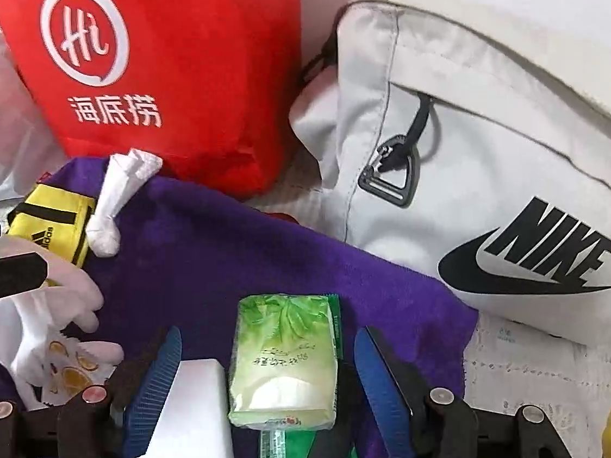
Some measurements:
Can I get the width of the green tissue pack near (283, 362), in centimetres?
about 5.5 cm

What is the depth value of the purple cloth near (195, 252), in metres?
about 0.243 m

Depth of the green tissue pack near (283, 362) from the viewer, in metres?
about 0.165 m

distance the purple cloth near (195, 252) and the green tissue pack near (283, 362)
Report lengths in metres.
about 0.113 m

